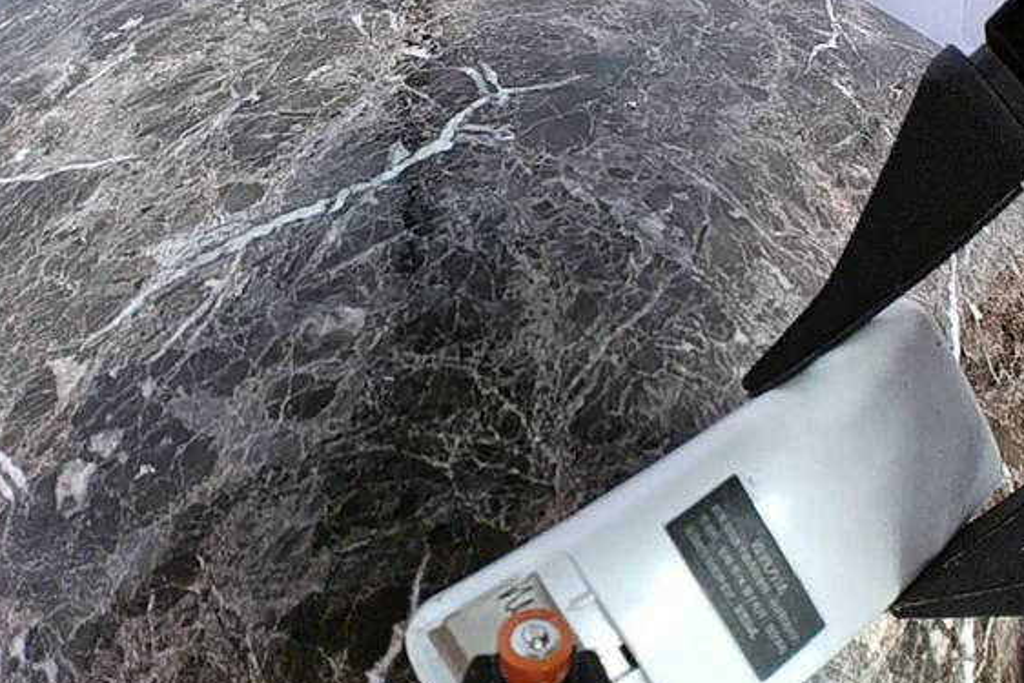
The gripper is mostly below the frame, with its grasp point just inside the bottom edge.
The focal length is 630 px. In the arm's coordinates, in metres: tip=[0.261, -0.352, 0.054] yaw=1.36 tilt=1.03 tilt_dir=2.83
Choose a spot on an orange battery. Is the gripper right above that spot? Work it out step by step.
Orange battery: at (534, 640)
Spot straight below the gripper: (537, 677)
Error right in the picture: about -0.003 m
Error up in the picture: about 0.003 m
Picture right, in the arm's axes = (cos(yaw), sin(yaw)) = (cos(1.36), sin(1.36)) = (0.209, 0.978)
Picture up, in the arm's axes = (-sin(yaw), cos(yaw)) = (-0.978, 0.209)
Move = error right * picture right + error up * picture up = -0.003 * (0.209, 0.978) + 0.003 * (-0.978, 0.209) = (-0.004, -0.002) m
Goal = tip + move = (0.261, -0.352) + (-0.004, -0.002) = (0.257, -0.354) m
Length of the move = sqrt((-0.004)^2 + (-0.002)^2) = 0.004 m
Lined up (within 0.02 m)? 0.004 < 0.02, so yes
